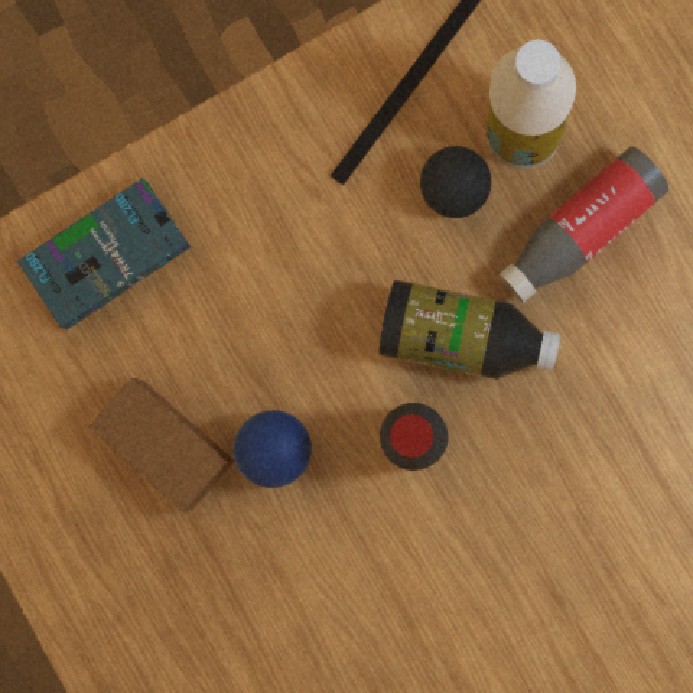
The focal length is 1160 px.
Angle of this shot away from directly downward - 7 deg
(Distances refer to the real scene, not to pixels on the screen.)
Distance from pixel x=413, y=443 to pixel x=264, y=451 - 127 millimetres
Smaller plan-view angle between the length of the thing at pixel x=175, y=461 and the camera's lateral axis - 41 deg
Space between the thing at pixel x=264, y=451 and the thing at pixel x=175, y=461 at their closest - 6 millimetres
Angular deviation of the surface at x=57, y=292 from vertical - 90 deg
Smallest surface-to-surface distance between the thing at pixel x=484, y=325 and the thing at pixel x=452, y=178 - 58 millimetres
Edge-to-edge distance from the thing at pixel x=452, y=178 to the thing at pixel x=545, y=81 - 14 millimetres
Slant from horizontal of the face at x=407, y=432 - 0 deg
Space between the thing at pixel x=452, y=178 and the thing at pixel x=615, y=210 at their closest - 43 millimetres
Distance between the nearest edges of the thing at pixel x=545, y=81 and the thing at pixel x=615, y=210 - 37 millimetres
